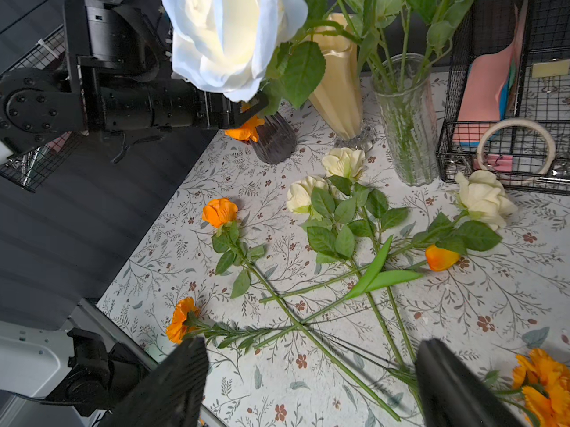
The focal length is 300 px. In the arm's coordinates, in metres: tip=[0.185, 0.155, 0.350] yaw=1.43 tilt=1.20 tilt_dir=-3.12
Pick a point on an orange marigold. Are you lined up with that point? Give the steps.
Orange marigold: at (544, 378)
Going straight down, the gripper lands at: (433, 425)
Error right in the image ≈ 0.120 m
Error up in the image ≈ 0.032 m
Image right, in the arm's axes = (cos(yaw), sin(yaw)) = (cos(1.43), sin(1.43)) = (0.140, 0.990)
Image up, in the arm's axes = (-sin(yaw), cos(yaw)) = (-0.990, 0.140)
Move = error right * image right + error up * image up = 0.120 * (0.140, 0.990) + 0.032 * (-0.990, 0.140) = (-0.015, 0.123) m
Goal = tip + move = (0.185, 0.155) + (-0.015, 0.123) = (0.170, 0.278) m
Distance to move = sqrt((-0.015)^2 + 0.123^2) = 0.124 m
Lined up (within 0.02 m)? 0.124 >= 0.02, so no
